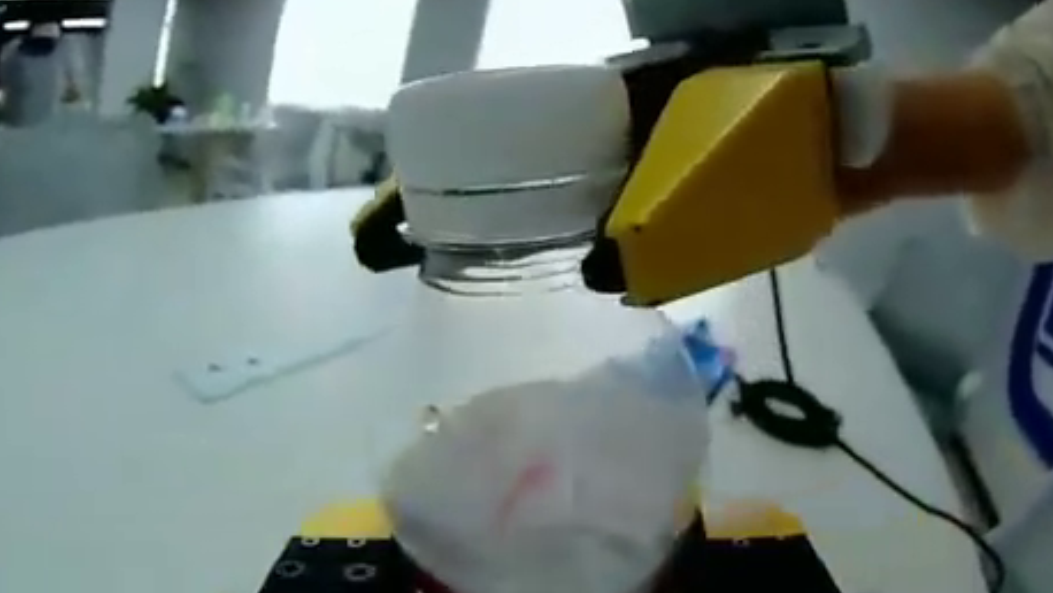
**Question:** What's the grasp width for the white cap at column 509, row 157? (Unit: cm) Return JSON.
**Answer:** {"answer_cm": 2.4}

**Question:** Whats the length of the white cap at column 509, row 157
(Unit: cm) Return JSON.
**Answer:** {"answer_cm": 3.5}

